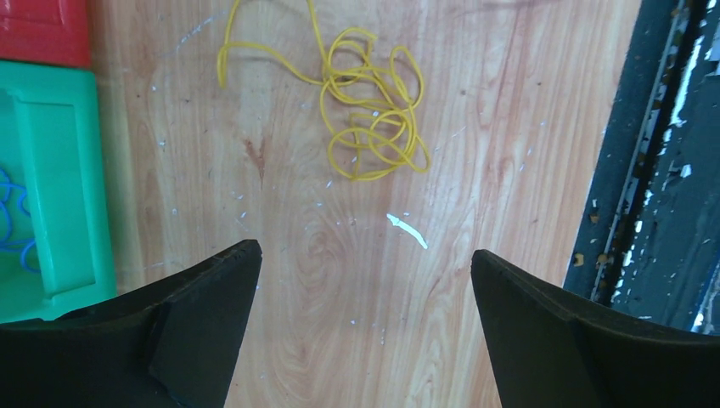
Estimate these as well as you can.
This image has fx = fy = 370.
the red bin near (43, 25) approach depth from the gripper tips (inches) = 2.7
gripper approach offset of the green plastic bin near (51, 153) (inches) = 1.5
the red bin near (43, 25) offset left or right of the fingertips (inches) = left: 5.2
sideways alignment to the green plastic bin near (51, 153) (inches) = left: 5.5
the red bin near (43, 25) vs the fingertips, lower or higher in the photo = higher
